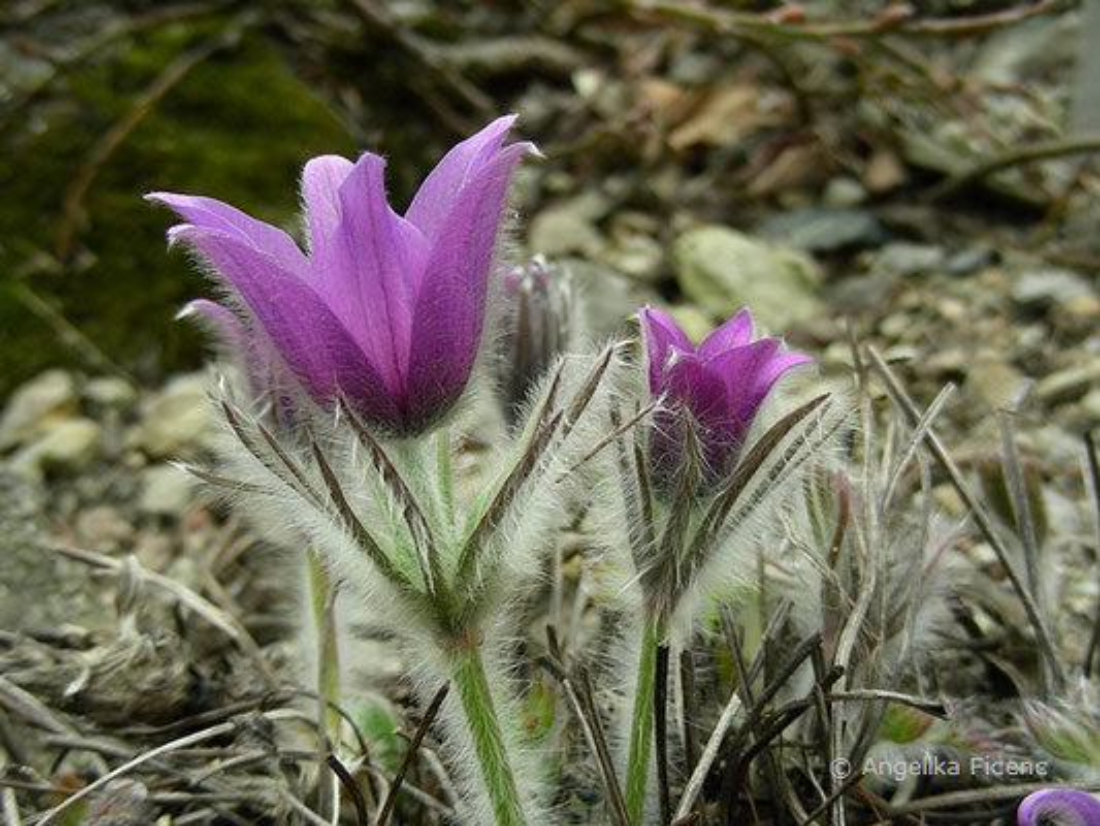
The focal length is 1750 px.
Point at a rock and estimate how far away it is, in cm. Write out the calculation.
Location: (746, 277)
Edge pixels: (673, 252), (820, 302)
Span in pixels = √((820 - 673)² + (302 - 252)²) = 155 px
True span ≈ 3.6 cm
Depth = focal length · true span / span in pixels = 1750 · 3.6 / 155 = 40.6 cm
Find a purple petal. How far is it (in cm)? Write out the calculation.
Location: (457, 290)
Edge pixels: (419, 422), (504, 149)
Span in pixels = √((504 - 419)² + (422 - 149)²) = 286 px
True span ≈ 3.4 cm
Depth = focal length · true span / span in pixels = 1750 · 3.4 / 286 = 20.8 cm
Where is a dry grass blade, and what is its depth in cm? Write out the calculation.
Location: (979, 521)
Edge pixels: (871, 347), (1061, 682)
Span in pixels = √((1061 - 871)² + (682 - 347)²) = 385 px
True span ≈ 6.0 cm
Depth = focal length · true span / span in pixels = 1750 · 6.0 / 385 = 27.3 cm
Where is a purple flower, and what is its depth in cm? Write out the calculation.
Location: (368, 277)
Edge pixels: (203, 306), (492, 261)
Span in pixels = √((492 - 203)² + (306 - 261)²) = 292 px
True span ≈ 3.5 cm
Depth = focal length · true span / span in pixels = 1750 · 3.5 / 292 = 21.0 cm
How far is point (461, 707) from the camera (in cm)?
22.7
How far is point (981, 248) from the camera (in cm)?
42.0
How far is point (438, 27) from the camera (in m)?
0.497
